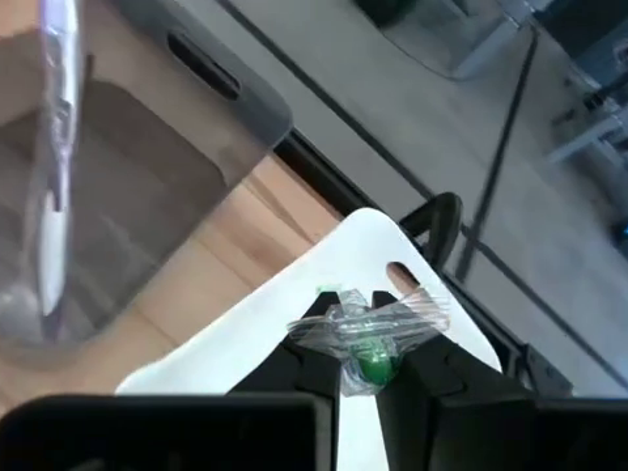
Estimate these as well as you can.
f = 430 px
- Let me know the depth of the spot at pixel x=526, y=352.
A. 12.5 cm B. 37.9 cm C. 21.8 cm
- B
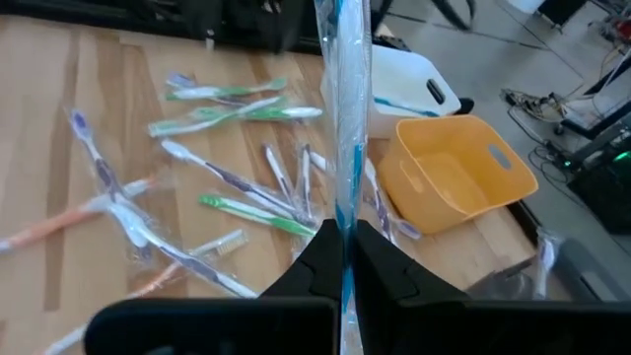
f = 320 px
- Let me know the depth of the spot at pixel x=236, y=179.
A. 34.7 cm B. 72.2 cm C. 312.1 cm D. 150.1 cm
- A
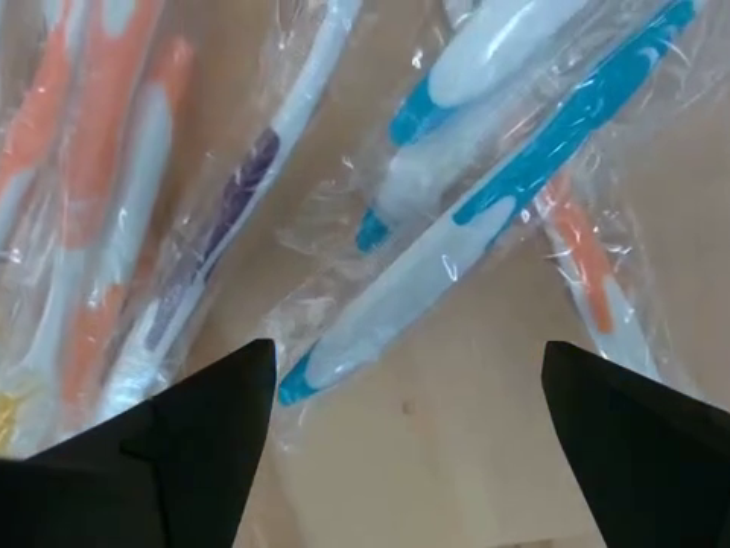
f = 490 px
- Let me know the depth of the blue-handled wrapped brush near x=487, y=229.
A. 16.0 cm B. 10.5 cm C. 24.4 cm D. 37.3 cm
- B
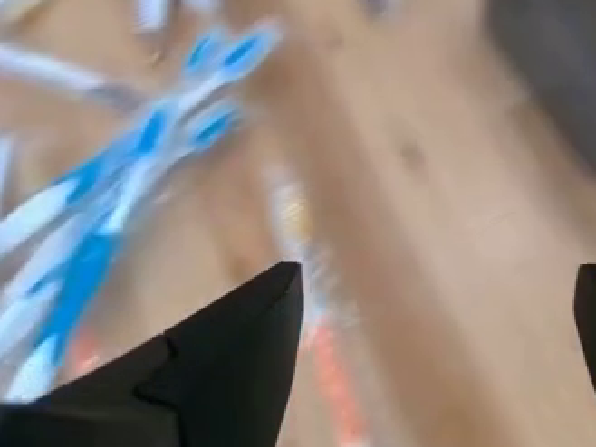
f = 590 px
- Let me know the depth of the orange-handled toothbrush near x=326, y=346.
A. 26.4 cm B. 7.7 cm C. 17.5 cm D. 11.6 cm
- A
